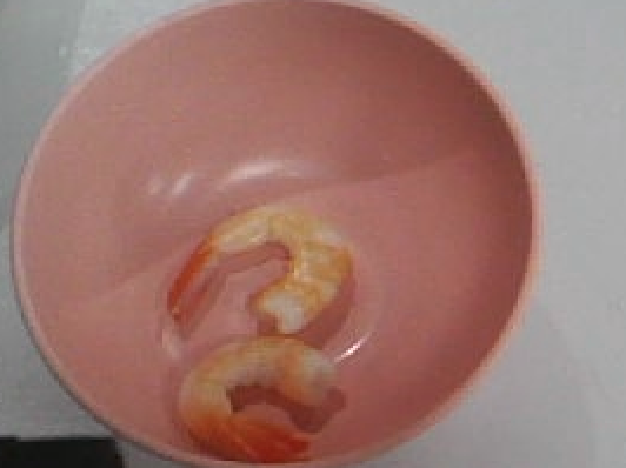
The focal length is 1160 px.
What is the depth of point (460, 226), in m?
0.327
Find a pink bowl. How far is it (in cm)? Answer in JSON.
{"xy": [321, 104], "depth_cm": 34.5}
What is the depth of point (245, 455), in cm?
29.8
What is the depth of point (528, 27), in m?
0.392
